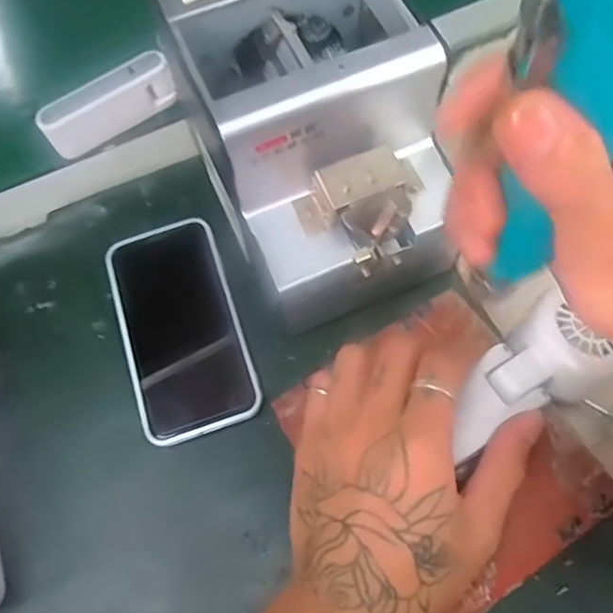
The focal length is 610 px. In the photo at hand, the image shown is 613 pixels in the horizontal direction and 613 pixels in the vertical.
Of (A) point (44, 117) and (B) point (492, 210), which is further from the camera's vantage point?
(A) point (44, 117)

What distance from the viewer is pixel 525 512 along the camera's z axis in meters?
0.317

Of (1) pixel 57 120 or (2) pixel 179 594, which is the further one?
(1) pixel 57 120

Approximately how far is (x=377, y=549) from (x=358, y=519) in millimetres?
15

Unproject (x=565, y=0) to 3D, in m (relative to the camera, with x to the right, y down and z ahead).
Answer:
(0.066, -0.078, 0.151)

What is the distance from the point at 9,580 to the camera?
1.152 ft

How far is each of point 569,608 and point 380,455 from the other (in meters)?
0.158

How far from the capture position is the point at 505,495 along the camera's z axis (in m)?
0.288

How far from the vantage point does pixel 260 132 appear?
295 mm

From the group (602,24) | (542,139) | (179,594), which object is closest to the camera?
(602,24)

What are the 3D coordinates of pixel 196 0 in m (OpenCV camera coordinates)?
(-0.058, -0.163, 0.317)

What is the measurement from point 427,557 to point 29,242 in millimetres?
334

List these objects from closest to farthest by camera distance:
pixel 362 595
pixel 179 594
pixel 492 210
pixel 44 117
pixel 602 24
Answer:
pixel 602 24 < pixel 492 210 < pixel 362 595 < pixel 179 594 < pixel 44 117

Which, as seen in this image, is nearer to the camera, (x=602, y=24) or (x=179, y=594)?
(x=602, y=24)

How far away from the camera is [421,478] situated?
26.5cm

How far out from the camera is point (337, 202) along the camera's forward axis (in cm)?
31.9

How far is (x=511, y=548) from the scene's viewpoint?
309mm

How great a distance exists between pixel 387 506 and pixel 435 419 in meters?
0.044

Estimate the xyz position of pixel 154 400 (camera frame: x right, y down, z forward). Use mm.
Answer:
(-95, 58, 380)

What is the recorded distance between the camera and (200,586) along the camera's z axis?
343 mm

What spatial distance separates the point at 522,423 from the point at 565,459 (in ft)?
0.144

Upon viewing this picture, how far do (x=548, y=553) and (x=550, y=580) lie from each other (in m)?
0.044

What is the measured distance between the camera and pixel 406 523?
0.862 ft
